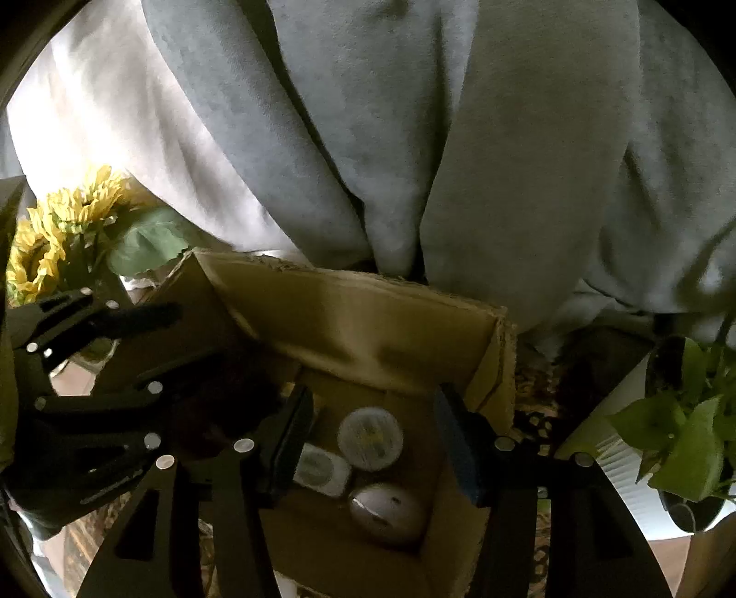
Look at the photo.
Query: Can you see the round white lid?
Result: yes
